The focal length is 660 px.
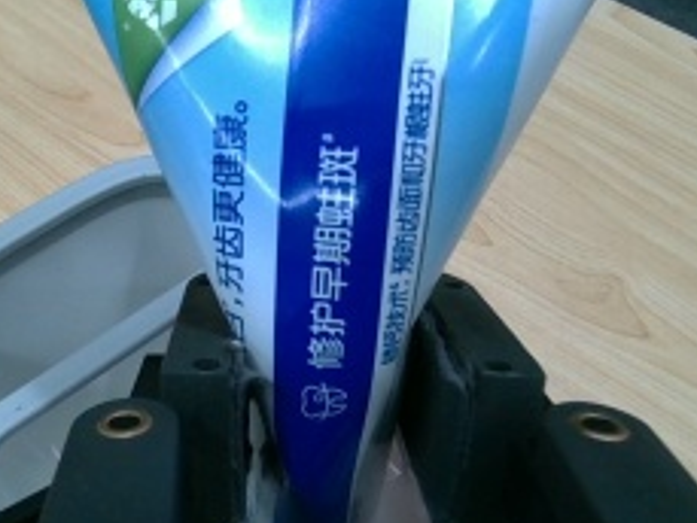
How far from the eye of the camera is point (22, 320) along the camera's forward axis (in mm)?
136

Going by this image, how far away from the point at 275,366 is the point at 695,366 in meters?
0.223

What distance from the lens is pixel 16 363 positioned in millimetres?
137

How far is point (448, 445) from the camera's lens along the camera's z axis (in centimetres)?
8.0

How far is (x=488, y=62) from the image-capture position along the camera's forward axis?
0.064 meters

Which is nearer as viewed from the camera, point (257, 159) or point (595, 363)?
point (257, 159)

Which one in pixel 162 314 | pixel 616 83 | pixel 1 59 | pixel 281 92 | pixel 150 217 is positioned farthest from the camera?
pixel 616 83

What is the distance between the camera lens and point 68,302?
14.3 centimetres

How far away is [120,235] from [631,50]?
294 millimetres

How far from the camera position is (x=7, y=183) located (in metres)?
0.269

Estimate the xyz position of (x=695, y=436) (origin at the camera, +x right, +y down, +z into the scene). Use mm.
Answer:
(118, 61, 239)

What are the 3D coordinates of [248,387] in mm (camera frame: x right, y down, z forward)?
(-12, 15, 79)

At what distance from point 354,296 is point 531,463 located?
27 mm

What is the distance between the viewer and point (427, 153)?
66 millimetres

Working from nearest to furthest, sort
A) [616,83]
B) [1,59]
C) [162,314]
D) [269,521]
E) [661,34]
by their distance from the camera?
[269,521]
[162,314]
[1,59]
[616,83]
[661,34]

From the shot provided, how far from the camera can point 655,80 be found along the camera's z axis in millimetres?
337

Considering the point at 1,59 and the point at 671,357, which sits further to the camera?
the point at 1,59

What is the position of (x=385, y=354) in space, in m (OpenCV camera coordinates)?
(0.004, 0.011, 0.077)

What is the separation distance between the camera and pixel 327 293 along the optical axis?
7.1 cm

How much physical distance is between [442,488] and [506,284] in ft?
0.626

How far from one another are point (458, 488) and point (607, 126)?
0.275 meters

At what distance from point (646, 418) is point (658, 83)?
174 mm
